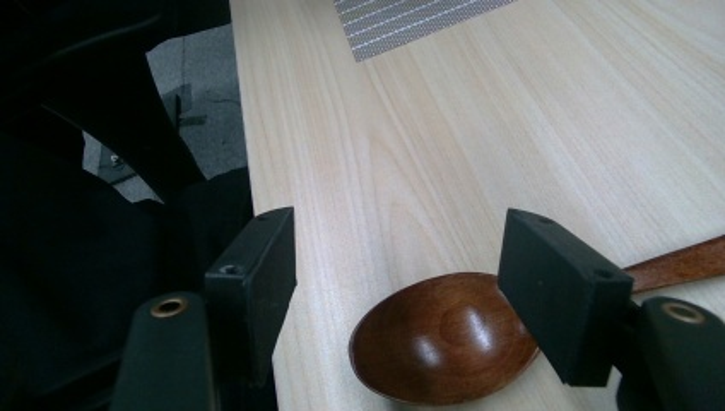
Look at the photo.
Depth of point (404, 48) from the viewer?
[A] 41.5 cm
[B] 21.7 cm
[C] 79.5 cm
B
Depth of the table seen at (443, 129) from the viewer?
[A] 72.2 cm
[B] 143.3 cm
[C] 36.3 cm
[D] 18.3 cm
D
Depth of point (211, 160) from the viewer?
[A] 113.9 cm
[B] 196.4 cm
A
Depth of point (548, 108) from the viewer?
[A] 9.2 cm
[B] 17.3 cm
B
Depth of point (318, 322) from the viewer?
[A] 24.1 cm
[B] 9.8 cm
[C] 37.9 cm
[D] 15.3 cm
D
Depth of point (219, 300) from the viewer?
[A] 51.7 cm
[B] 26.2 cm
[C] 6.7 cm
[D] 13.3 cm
C
